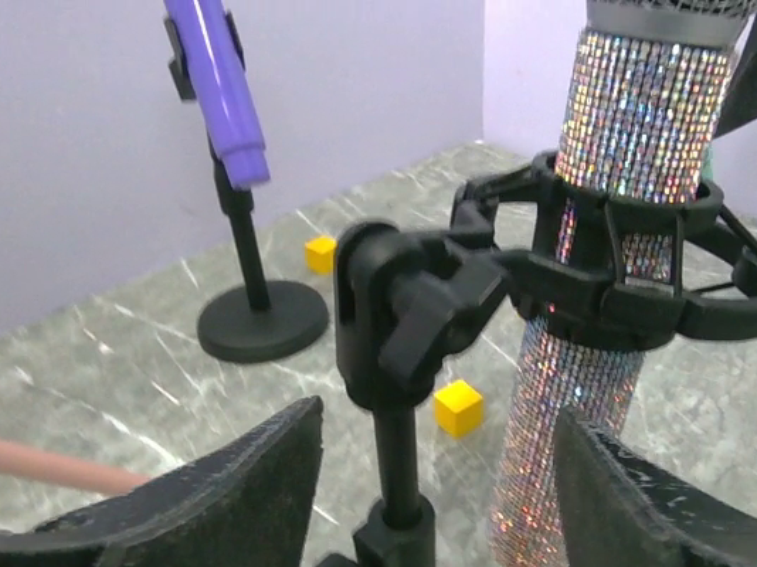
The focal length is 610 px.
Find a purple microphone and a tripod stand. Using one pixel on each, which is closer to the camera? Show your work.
Purple microphone: pixel (236, 149), depth ≈ 37.6 cm
Tripod stand: pixel (420, 294), depth ≈ 11.3 cm
Compare the depths: 11.3 < 37.6
Closer to the camera: tripod stand
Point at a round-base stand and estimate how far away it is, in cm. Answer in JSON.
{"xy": [248, 336], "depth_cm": 49.5}
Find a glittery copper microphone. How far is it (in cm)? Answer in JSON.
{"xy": [657, 43], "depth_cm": 13.7}
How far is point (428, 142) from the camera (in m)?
0.866
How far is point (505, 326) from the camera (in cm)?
53.2
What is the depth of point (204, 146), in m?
0.615
